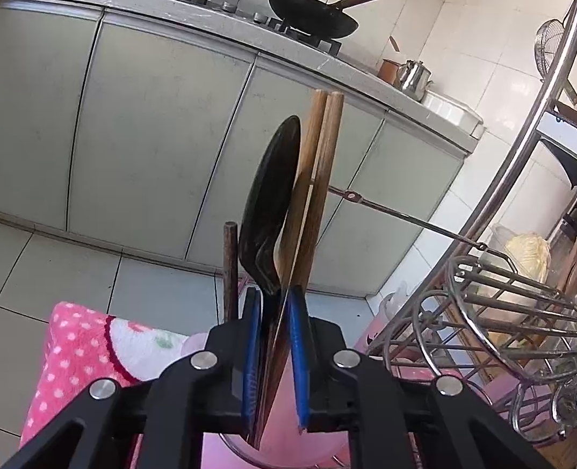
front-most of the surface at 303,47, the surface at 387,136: the surface at 303,47
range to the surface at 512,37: 81.6 centimeters
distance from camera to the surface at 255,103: 76.9 centimeters
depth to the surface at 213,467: 13.5 centimeters
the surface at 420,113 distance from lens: 86.9 centimeters
